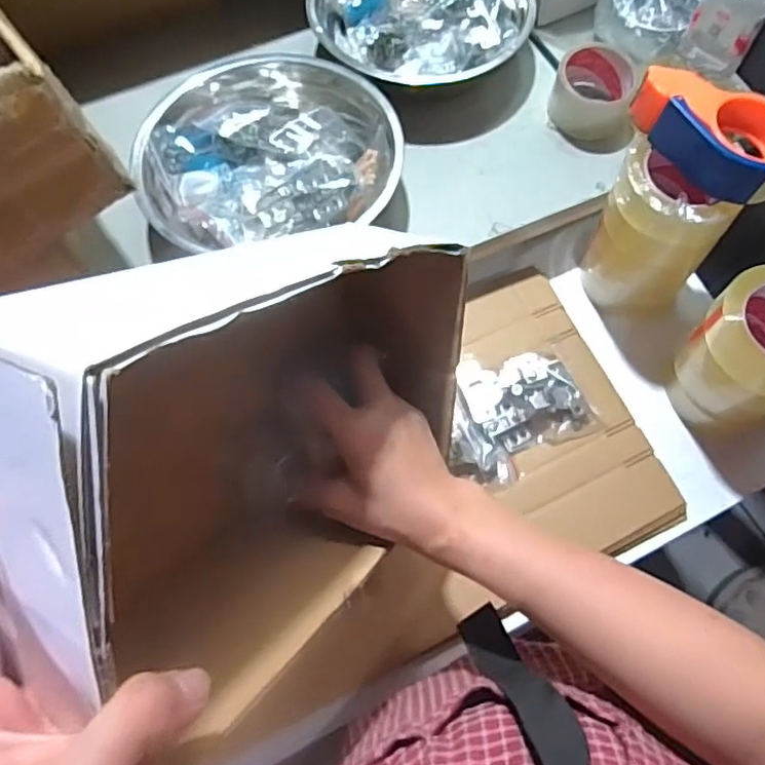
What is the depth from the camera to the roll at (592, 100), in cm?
71.3
